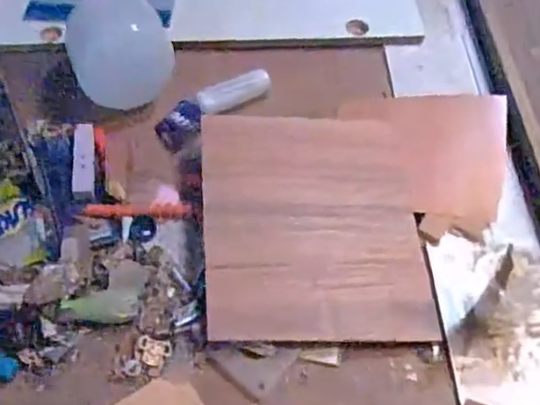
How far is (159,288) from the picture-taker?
69.4 centimetres

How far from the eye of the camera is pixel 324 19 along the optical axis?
0.963 metres

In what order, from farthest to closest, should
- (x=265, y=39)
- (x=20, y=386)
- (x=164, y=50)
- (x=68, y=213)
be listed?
(x=265, y=39)
(x=164, y=50)
(x=68, y=213)
(x=20, y=386)

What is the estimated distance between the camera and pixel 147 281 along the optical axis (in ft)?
2.280

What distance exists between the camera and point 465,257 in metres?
0.761

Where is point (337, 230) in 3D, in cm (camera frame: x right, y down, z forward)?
(7.6, 3.2, 72.0)

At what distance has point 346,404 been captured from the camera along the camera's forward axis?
25.61 inches

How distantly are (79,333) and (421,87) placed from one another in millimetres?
579

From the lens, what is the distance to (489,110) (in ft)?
2.708

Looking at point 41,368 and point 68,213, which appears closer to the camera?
point 41,368

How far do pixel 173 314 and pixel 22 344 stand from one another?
16.4cm

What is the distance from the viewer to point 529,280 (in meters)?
0.681

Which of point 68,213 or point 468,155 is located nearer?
point 68,213

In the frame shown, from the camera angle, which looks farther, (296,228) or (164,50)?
(164,50)

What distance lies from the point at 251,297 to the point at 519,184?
0.363 metres

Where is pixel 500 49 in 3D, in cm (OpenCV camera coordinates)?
(32.1, -21.5, 90.3)

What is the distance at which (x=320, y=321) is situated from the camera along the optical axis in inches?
26.61

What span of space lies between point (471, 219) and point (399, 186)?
0.310ft

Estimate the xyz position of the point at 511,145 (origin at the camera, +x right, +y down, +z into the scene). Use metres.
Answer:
(0.299, -0.072, 0.810)

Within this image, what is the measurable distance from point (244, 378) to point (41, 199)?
0.317 metres

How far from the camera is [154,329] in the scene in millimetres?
666

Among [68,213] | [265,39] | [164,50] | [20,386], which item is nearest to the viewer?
[20,386]

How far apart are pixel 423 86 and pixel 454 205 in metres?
0.209
